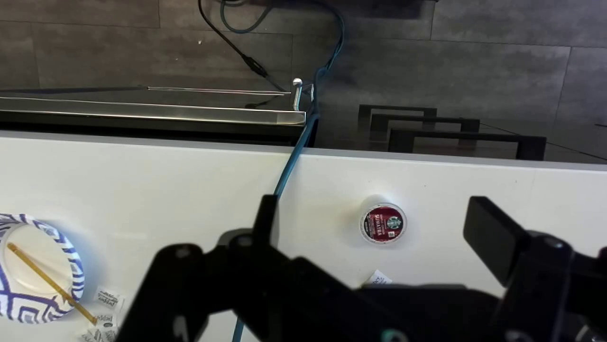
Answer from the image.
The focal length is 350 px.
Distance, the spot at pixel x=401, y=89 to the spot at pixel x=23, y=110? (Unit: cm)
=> ~112.1 centimetres
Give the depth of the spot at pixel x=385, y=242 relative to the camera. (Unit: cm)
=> The spot at pixel x=385, y=242 sits about 37.0 centimetres away.
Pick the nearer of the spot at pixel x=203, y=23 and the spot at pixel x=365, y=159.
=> Looks like the spot at pixel x=365, y=159.
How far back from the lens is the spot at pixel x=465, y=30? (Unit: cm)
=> The spot at pixel x=465, y=30 sits about 122.7 centimetres away.
